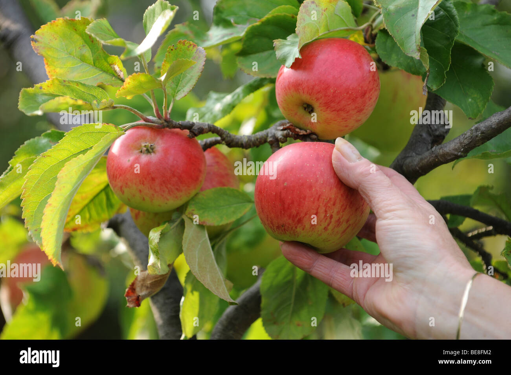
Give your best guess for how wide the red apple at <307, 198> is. around 7.5 centimetres
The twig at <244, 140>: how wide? around 0.9 centimetres
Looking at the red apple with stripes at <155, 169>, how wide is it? around 6.8 centimetres
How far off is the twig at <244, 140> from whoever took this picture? around 44.9 centimetres
